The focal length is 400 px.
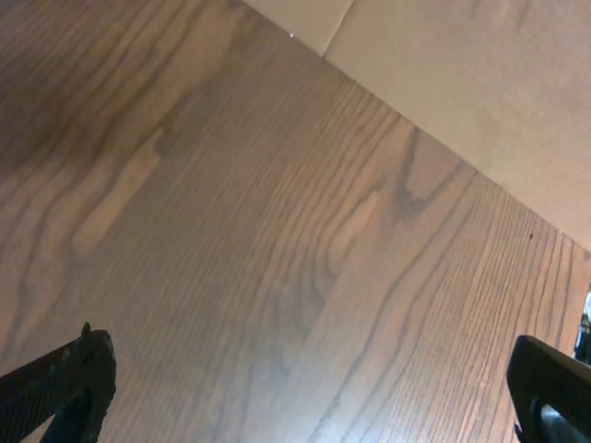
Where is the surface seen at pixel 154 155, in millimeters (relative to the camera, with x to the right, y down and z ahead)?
(-115, -54, 332)

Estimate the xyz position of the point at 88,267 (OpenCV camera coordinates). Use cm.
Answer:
(-15.3, 3.4, 30.0)

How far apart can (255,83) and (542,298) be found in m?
0.370

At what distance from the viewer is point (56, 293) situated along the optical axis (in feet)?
0.954

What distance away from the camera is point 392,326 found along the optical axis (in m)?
0.359

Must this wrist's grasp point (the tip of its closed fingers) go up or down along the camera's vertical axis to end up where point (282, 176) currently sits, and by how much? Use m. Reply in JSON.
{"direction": "up", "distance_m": 0.075}

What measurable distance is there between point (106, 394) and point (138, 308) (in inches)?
8.74

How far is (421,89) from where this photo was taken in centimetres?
36.7

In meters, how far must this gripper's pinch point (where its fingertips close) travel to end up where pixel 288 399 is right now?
0.250

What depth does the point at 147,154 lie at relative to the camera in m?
0.330

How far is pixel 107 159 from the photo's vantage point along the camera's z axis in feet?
1.053

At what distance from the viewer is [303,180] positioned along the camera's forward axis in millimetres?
365

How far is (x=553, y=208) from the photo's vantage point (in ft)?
1.358

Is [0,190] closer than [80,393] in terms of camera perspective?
No

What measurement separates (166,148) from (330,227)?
156 mm

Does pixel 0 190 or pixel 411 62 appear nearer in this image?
pixel 0 190

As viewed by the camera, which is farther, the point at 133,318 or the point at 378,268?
the point at 378,268

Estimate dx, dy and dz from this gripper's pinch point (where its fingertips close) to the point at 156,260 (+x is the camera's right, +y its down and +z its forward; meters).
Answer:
(-0.111, -0.004, 0.220)

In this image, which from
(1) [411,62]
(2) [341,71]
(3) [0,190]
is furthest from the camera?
(2) [341,71]

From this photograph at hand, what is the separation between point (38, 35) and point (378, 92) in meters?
0.302

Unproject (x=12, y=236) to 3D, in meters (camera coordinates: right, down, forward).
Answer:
(-0.202, 0.011, 0.291)

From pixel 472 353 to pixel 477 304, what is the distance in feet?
0.157

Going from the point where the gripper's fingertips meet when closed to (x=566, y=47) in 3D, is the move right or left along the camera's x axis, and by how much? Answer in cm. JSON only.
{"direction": "right", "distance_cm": 18.6}

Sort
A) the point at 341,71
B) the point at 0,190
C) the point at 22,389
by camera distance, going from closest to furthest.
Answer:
the point at 22,389 < the point at 0,190 < the point at 341,71

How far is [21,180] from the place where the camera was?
0.986ft

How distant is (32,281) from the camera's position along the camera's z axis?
289mm

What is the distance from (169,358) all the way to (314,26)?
31.4 cm
